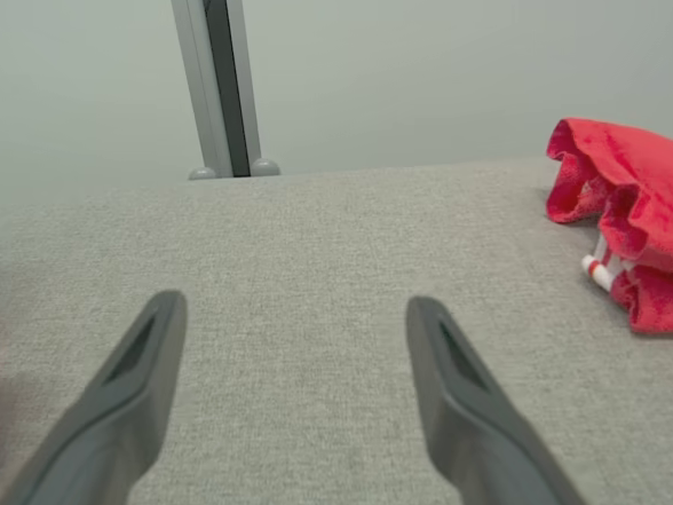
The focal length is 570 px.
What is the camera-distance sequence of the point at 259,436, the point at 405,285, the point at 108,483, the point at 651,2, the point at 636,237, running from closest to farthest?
the point at 108,483 → the point at 259,436 → the point at 636,237 → the point at 405,285 → the point at 651,2

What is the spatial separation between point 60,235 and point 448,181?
0.26 metres

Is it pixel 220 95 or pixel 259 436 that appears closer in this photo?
pixel 259 436

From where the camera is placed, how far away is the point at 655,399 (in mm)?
210

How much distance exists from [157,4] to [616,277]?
604 mm

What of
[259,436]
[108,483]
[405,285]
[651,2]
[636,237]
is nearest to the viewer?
[108,483]

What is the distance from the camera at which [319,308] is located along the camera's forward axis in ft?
0.85

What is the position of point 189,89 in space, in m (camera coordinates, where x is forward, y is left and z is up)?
(0.712, 0.186, 0.205)

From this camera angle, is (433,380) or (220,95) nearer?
(433,380)

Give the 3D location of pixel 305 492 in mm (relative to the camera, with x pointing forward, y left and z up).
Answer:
(179, 10, -78)

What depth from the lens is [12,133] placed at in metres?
0.73

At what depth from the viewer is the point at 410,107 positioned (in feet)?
2.44

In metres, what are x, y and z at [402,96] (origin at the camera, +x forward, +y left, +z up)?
(0.738, -0.083, 0.199)

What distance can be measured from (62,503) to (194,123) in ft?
2.35

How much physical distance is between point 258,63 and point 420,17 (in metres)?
0.20

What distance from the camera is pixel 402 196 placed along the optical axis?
37.5 centimetres

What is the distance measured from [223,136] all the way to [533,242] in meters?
0.54

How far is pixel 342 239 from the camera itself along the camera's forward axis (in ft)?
1.05

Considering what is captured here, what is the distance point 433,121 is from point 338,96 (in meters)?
0.13

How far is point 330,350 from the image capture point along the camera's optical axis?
23.4 centimetres

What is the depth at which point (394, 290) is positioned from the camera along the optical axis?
271 millimetres

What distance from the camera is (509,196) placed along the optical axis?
1.199ft

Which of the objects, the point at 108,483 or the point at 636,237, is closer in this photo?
the point at 108,483
